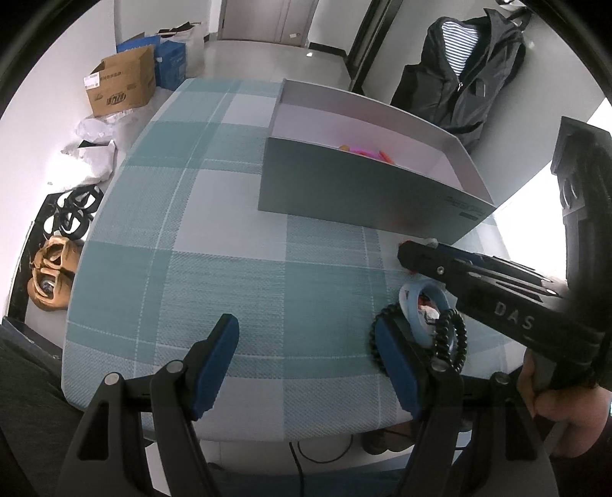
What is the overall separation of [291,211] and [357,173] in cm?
5.4

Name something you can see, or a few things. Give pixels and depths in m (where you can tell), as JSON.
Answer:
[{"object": "dark jacket", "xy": [463, 73]}, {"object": "bangle", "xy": [415, 310]}, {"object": "box", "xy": [363, 195], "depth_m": 0.144}]

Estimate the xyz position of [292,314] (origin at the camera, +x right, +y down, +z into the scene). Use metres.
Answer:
(-0.008, 0.031, 0.134)

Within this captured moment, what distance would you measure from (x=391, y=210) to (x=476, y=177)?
0.100 m

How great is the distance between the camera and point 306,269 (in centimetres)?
14.9

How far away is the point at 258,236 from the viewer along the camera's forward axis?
151 millimetres

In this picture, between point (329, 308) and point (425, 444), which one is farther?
point (329, 308)

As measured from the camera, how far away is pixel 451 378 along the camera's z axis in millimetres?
63

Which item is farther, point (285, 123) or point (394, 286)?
point (285, 123)

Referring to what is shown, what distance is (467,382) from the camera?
0.064m

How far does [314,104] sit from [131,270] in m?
0.189

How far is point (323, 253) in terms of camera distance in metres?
0.157

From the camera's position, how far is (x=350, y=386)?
0.122m

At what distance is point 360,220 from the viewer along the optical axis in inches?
6.63

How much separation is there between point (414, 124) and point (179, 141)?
218 mm

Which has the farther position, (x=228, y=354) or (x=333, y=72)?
(x=333, y=72)

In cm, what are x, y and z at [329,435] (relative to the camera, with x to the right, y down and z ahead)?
(1.3, 9.8, 10.6)

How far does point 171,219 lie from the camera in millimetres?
140
